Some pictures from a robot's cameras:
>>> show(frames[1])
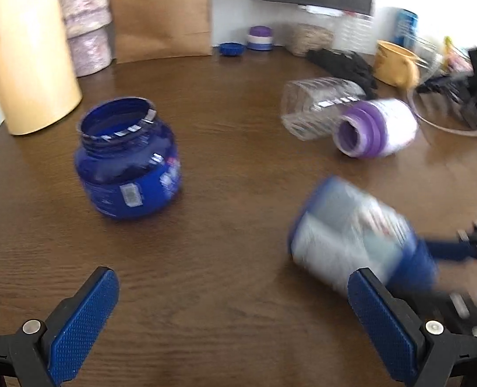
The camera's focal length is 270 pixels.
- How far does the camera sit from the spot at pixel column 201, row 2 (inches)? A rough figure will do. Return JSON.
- {"answer_in": 17}
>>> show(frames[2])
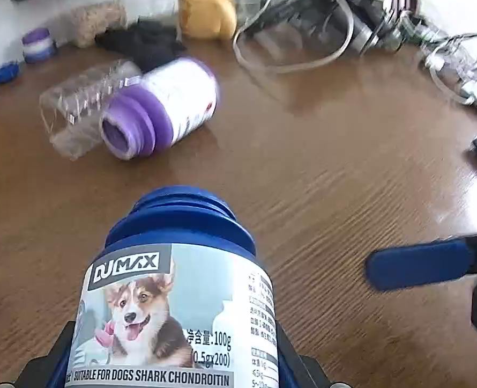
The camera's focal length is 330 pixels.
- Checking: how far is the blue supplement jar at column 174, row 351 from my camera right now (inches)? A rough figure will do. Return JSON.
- {"answer_in": 3}
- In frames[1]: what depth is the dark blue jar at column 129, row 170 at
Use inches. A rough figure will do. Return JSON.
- {"answer_in": 7}
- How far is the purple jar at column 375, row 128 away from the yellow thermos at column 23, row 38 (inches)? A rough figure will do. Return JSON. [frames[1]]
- {"answer_in": 17}
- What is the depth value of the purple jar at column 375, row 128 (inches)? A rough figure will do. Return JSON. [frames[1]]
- {"answer_in": 10}
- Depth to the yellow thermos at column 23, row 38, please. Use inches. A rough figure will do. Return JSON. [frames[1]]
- {"answer_in": 9}
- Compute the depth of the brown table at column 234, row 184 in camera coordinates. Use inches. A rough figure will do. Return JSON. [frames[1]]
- {"answer_in": 10}
